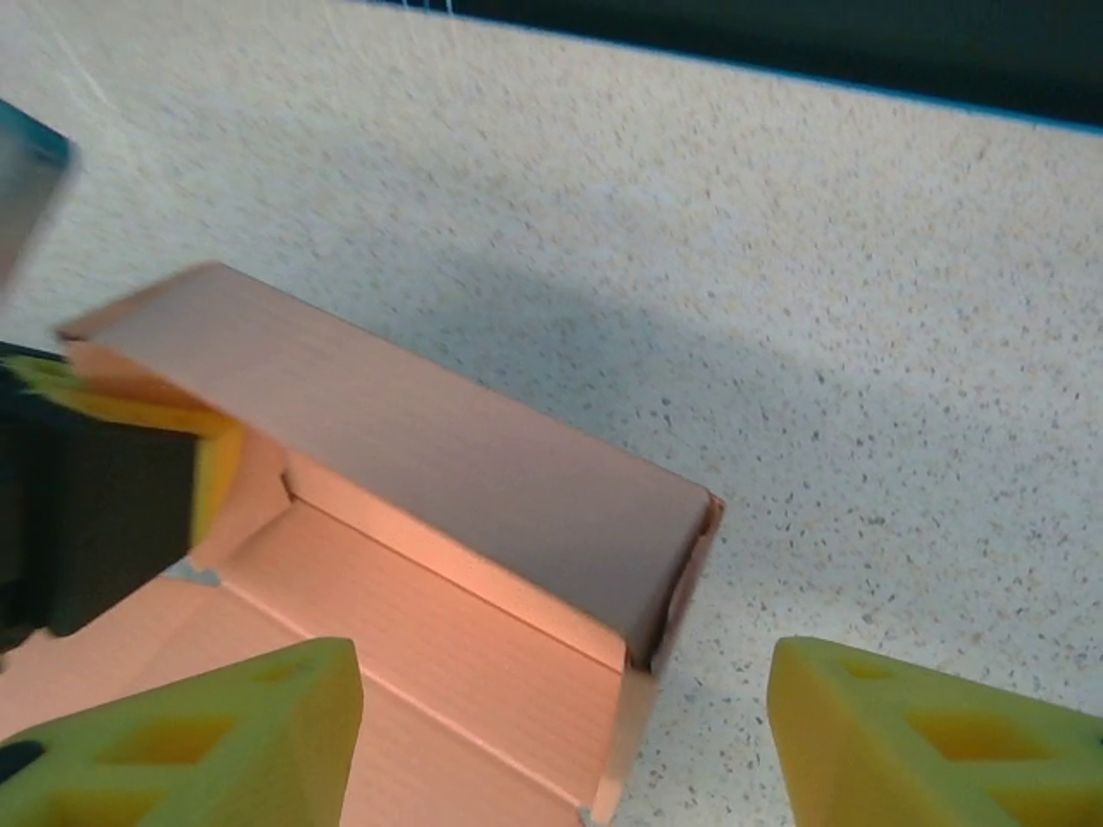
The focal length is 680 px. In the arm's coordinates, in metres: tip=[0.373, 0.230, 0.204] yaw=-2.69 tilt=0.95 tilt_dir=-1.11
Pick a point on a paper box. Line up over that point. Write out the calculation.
Paper box: at (542, 650)
Where the gripper would land: (573, 729)
Error right in the picture ≈ -0.009 m
Error up in the picture ≈ 0.023 m
Picture right, in the arm's axes = (cos(yaw), sin(yaw)) = (cos(-2.69), sin(-2.69)) = (-0.900, -0.436)
Picture up, in the arm's axes = (-sin(yaw), cos(yaw)) = (0.436, -0.900)
Move = error right * picture right + error up * picture up = -0.009 * (-0.900, -0.436) + 0.023 * (0.436, -0.900) = (0.018, -0.017) m
Target = tip + move = (0.373, 0.230) + (0.018, -0.017) = (0.391, 0.213) m
Length of the move = sqrt(0.018^2 + (-0.017)^2) = 0.025 m
Already lined up (within 0.02 m)? 0.025 >= 0.02, so no
